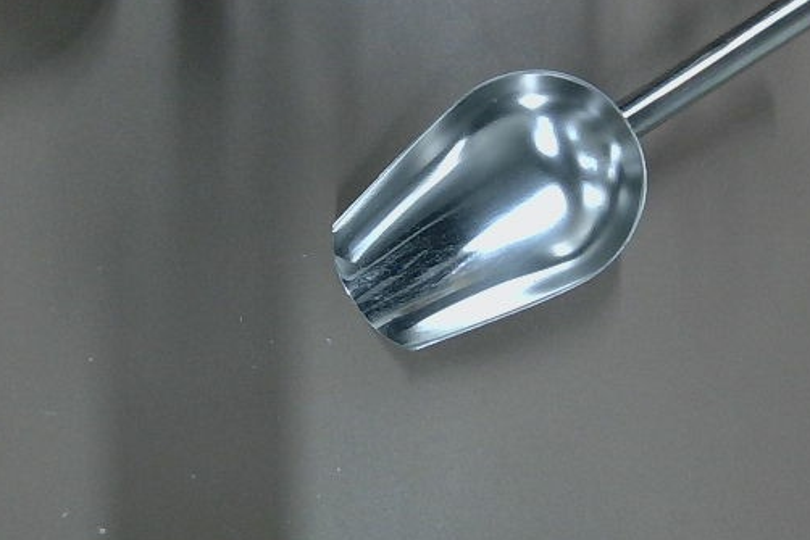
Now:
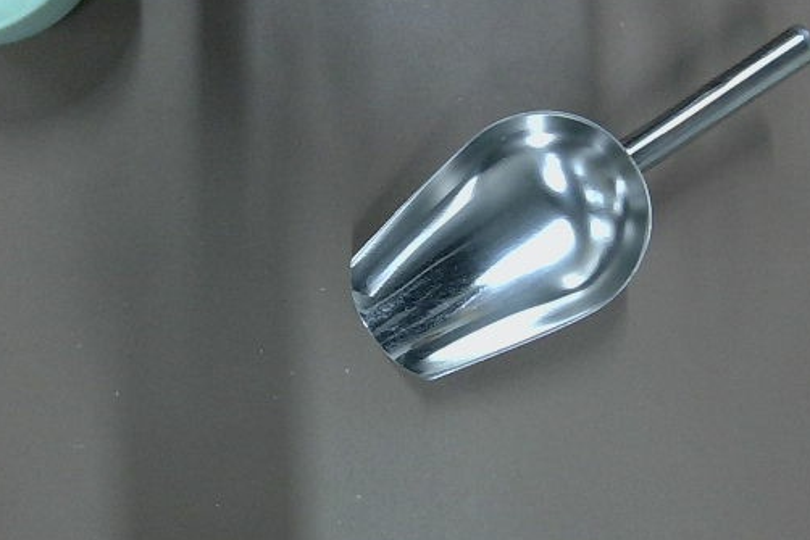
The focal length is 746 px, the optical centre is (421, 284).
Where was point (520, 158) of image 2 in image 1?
[511, 120]
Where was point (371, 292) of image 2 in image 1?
[354, 258]
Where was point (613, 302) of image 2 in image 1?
[605, 272]
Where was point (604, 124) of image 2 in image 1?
[600, 86]
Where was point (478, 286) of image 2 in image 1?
[466, 253]
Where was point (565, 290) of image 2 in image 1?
[556, 259]
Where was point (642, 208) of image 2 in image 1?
[638, 175]
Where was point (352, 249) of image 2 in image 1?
[336, 212]
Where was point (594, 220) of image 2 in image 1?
[587, 186]
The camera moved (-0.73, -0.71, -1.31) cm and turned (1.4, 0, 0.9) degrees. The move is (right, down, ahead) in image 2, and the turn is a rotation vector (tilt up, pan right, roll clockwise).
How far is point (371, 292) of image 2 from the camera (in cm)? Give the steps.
Match in image 1: (354, 258)
Lens distortion: small
Corrected for the turn = (354, 258) rotated by (-1.4, 0, -0.9) degrees = (354, 277)
Shift in x = 354 - 371 = -17 px
Pixels from centre = 354 - 421 = -67 px
Depth = (focal length * move right - pixels from centre * move ahead) / shift = (746 * (-0.73) - (-67) * (-1.31)) / (-17) = (-544.58 - 87.77) / (-17) = -632.35 / (-17) = 37.2 cm
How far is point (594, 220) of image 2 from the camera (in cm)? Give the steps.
Match in image 1: (587, 186)
Lens distortion: small
Corrected for the turn = (587, 186) rotated by (-1.4, 0, -0.9) degrees = (585, 202)
Shift in y = 202 - 220 = -18 px
Pixels from centre = 202 - 284 = -82 px
Depth = (focal length * move down - pixels from centre * move ahead) / shift = (746 * (-0.71) - (-82) * (-1.31)) / (-18) = (-529.66 - 107.42) / (-18) = -637.08 / (-18) = 35.4 cm
